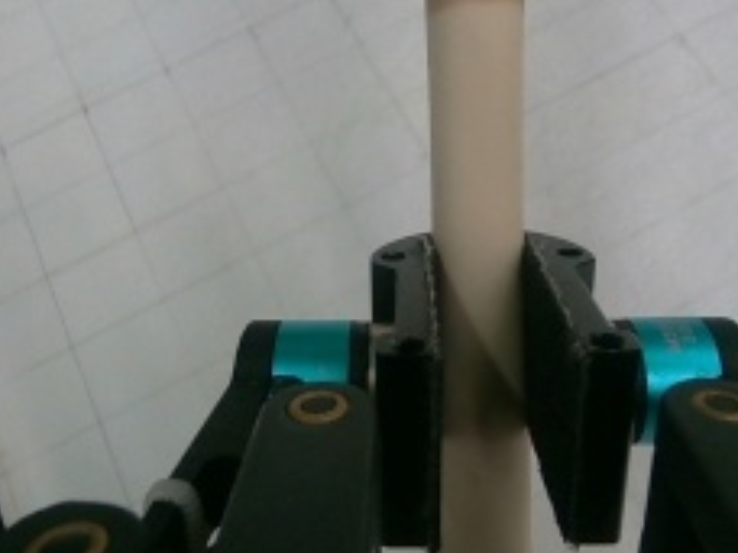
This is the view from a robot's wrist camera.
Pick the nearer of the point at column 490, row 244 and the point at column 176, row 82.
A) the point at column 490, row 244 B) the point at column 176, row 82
A

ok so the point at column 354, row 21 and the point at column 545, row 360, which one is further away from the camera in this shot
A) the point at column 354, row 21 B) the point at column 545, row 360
A

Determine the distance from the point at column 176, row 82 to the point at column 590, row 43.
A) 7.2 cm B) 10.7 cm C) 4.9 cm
B

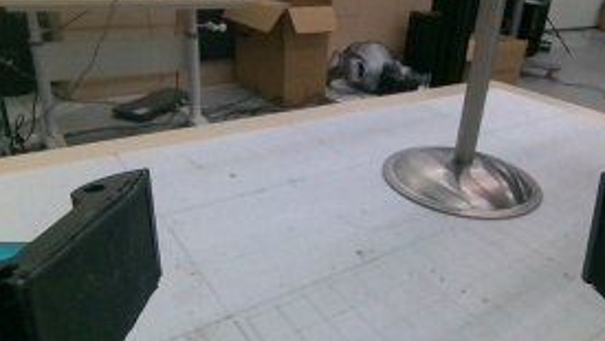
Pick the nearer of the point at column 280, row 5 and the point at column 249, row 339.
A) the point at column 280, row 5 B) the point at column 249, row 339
B

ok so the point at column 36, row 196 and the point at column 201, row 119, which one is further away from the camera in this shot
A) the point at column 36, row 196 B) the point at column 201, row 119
B

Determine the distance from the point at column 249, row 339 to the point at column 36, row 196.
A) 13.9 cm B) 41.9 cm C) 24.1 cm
C

